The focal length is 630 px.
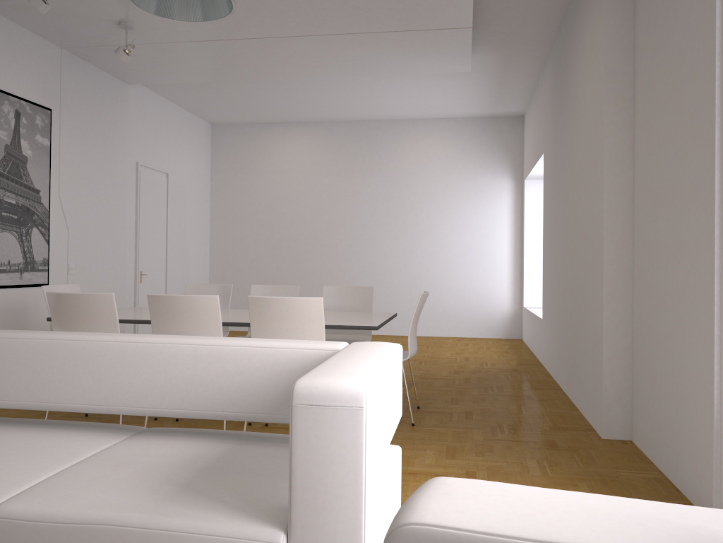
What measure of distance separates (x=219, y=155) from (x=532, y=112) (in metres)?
5.19

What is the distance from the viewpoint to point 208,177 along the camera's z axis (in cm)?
1059

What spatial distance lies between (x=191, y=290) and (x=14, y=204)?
5.82 ft

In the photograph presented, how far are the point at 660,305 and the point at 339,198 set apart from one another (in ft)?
23.6

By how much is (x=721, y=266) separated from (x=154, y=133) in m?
7.72

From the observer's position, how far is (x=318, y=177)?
10.4 m

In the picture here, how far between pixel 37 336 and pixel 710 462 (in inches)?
112

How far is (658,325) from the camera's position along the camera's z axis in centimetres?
354

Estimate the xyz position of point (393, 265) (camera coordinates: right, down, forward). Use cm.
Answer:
(52, 12, 1014)

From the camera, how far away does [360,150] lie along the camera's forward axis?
404 inches

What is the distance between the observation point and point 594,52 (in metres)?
4.46

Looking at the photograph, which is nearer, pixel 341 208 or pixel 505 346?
pixel 505 346

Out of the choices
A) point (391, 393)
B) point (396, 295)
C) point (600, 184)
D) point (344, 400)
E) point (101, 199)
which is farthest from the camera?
point (396, 295)

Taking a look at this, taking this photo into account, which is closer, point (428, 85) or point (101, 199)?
point (101, 199)

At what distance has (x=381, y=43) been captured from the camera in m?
6.21

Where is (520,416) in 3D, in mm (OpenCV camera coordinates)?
(1200, 1187, 4719)

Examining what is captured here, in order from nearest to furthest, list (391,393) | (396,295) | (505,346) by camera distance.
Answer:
(391,393), (505,346), (396,295)

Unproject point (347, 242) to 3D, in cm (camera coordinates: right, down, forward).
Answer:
(-24, -25, 1028)

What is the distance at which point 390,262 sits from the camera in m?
10.2

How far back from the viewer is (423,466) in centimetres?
351

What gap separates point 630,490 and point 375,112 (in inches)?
296

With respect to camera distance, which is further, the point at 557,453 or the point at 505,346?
the point at 505,346

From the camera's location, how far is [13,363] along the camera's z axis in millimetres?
2236
